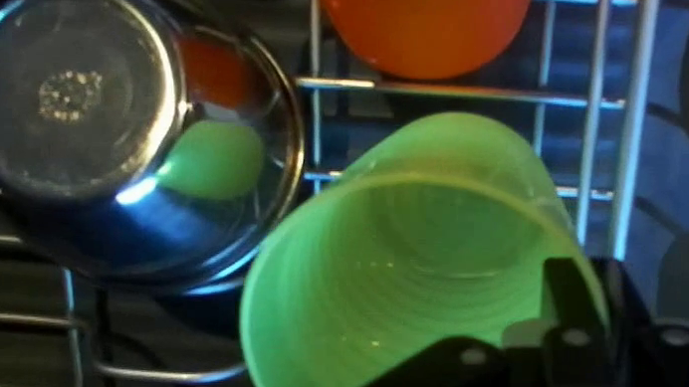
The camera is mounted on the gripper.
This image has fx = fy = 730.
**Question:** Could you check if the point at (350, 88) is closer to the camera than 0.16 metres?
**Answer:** No

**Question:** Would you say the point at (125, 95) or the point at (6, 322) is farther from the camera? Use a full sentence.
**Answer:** Comparing the point at (125, 95) with the point at (6, 322), the object at greater depth is the point at (6, 322).

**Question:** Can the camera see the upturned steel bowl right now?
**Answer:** Yes

